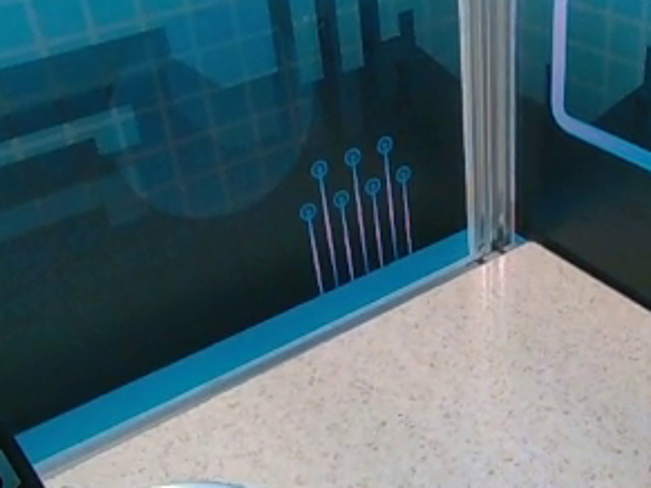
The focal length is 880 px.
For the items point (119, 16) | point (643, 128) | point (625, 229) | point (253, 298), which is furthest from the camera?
point (253, 298)

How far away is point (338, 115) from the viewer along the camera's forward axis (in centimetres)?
82.2

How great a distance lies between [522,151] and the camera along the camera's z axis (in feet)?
2.949

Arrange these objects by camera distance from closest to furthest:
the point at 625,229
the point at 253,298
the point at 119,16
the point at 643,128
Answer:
the point at 119,16
the point at 643,128
the point at 625,229
the point at 253,298

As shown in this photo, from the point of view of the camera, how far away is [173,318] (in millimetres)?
821

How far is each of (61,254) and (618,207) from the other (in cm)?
49.0

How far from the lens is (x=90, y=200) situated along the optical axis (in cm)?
73.4

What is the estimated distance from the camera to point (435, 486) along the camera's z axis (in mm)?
658

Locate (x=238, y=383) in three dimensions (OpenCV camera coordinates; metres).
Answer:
(-0.075, 0.124, 0.797)

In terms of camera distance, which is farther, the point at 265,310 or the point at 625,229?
the point at 265,310

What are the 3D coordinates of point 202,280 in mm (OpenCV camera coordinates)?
(-109, 34, 822)

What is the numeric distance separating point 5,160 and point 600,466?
50.3 cm

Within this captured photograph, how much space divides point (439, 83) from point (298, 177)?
173 millimetres

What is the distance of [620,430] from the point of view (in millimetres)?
679

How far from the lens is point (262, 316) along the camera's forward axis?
875 millimetres

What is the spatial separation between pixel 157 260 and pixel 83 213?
81mm

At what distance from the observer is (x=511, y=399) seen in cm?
72.6

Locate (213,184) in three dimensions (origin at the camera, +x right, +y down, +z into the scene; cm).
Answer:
(-9.4, -5.1, 78.6)

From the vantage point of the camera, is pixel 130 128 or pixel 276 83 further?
pixel 276 83

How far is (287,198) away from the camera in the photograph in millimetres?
833

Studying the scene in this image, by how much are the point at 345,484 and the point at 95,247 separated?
11.12 inches

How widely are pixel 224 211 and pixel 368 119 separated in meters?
0.162

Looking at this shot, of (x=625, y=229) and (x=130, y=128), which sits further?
(x=625, y=229)
